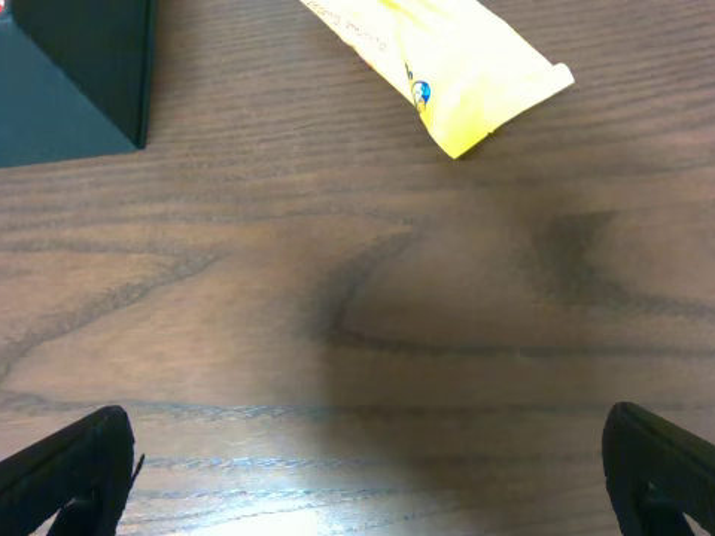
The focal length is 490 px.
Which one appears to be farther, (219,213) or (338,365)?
(219,213)

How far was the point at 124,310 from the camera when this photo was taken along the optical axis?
0.650 feet

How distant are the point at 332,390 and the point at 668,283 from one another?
0.438 feet

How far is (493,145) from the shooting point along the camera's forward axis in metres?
0.206

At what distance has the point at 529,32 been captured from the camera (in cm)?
22.2

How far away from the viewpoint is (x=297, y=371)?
185 mm

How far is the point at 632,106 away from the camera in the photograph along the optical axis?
0.674 ft

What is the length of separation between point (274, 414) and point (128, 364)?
6.3cm

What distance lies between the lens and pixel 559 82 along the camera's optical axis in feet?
0.632

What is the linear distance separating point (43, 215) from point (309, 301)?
0.128 meters

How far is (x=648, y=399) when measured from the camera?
17.0 cm

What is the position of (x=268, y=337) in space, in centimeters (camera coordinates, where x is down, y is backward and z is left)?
(2.7, -19.0, 3.5)

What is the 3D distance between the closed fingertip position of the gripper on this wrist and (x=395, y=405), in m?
0.086

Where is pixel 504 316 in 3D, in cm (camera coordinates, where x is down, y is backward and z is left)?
(1.8, -18.4, -5.6)

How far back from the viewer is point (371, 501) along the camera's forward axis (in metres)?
0.169

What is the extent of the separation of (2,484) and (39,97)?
0.526 ft

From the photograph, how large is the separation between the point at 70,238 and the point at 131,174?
38 mm

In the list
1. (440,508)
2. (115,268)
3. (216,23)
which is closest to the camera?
(440,508)

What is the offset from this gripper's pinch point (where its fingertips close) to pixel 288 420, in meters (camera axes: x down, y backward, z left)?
(0.022, -0.085, 0.026)

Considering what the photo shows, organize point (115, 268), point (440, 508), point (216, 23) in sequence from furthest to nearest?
point (216, 23)
point (115, 268)
point (440, 508)

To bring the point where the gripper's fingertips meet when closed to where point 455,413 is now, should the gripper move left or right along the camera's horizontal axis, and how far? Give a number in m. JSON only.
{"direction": "right", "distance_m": 0.035}

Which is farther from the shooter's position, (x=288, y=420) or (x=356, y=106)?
(x=356, y=106)

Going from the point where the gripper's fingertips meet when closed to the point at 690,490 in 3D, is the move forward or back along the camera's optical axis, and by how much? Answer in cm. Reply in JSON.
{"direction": "back", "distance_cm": 2.9}

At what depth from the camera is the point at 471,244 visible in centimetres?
19.4

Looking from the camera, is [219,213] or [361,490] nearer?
[361,490]

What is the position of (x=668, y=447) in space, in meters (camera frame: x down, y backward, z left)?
(0.027, -0.073, -0.048)

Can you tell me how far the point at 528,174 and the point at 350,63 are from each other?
9.7 cm
